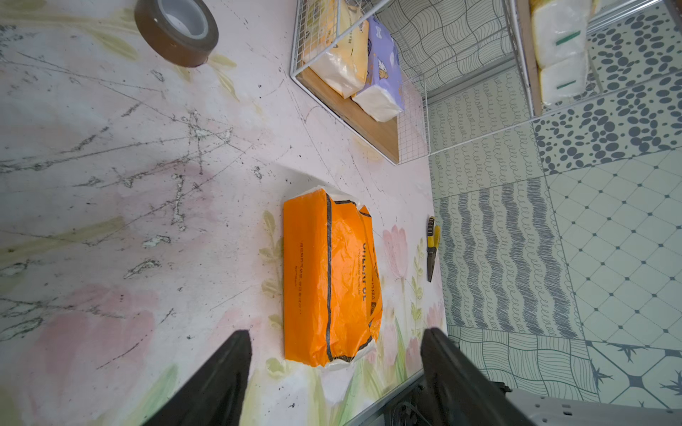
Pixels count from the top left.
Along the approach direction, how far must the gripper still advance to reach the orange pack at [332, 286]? about 11 cm
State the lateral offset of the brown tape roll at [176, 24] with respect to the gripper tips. left 14 cm
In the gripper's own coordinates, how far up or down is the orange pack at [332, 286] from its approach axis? down 8 cm
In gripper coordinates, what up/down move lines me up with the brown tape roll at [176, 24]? up 13 cm
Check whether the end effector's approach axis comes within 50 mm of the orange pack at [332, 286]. no
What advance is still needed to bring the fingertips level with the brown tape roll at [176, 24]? about 19 cm
